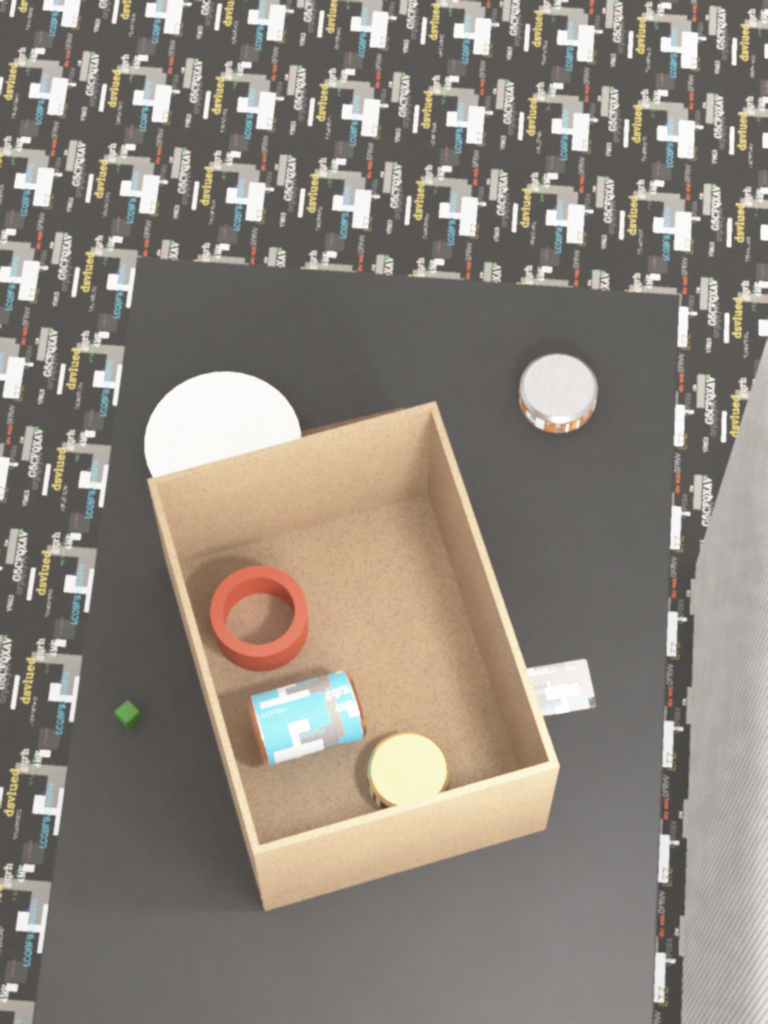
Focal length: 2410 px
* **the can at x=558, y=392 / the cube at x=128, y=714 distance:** 0.59 m
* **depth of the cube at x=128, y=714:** 2.52 m
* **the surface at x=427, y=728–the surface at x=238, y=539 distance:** 0.29 m
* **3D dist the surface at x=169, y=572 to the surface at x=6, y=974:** 0.93 m
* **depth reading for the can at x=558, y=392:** 2.64 m
